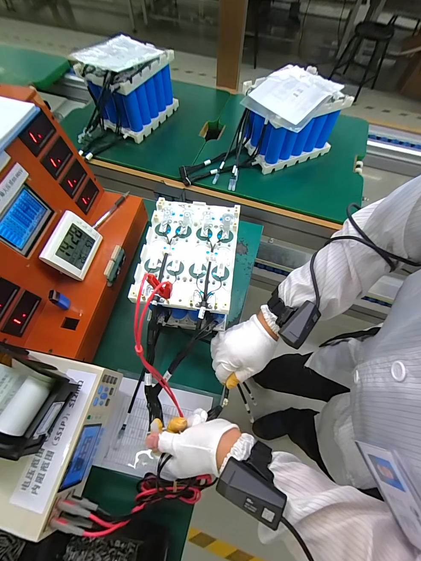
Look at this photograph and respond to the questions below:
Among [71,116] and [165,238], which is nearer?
[165,238]

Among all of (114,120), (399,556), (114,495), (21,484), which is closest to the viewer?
(399,556)

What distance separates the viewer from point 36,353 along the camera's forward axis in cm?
42.2

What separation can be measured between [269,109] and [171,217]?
0.367m

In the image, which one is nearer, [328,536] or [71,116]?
[328,536]

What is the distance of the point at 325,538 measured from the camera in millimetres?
247

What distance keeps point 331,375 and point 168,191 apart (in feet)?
2.156

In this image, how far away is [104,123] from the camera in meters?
0.783

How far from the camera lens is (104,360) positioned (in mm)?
530

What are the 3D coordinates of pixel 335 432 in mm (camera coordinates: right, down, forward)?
(241, 293, 469)

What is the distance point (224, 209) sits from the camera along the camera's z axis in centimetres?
51.7

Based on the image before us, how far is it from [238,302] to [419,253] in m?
0.352

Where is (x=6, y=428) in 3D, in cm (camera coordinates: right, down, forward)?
(-27.8, 20.2, 33.2)

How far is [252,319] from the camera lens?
42.9cm

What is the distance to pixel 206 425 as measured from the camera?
353 mm

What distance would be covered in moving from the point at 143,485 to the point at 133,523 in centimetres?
4.7

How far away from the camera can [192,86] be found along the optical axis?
0.898 m

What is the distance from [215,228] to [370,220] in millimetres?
268

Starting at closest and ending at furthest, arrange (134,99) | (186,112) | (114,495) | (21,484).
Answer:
(21,484)
(114,495)
(134,99)
(186,112)

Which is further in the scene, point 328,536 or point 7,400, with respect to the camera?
point 7,400

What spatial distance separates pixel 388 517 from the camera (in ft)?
0.864

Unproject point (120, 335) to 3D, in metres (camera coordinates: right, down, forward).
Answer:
(-0.209, 0.128, 0.564)

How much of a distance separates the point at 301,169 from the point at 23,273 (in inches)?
31.00
